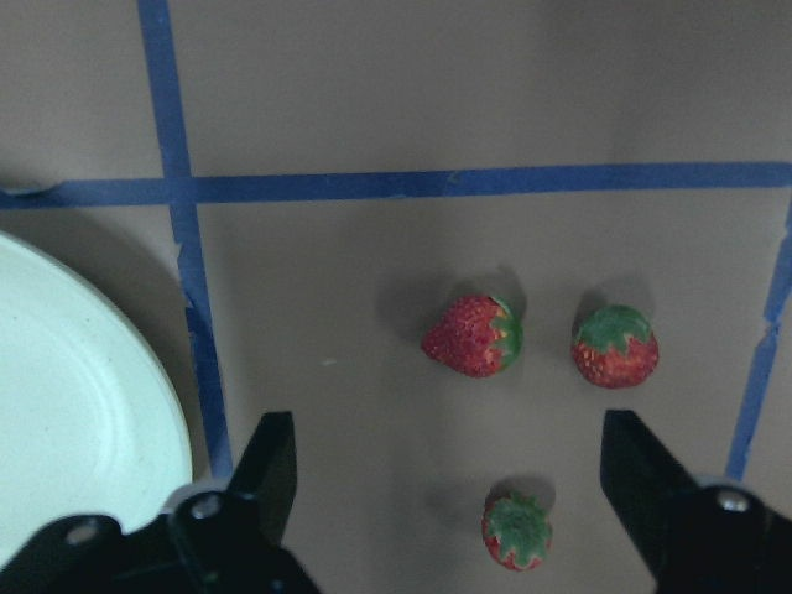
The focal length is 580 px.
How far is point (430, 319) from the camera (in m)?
0.234
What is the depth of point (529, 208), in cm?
21.9
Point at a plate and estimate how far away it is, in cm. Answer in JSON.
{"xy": [94, 442], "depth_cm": 23.6}
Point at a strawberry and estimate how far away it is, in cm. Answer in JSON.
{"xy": [477, 339], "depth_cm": 20.9}
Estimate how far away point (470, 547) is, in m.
0.281
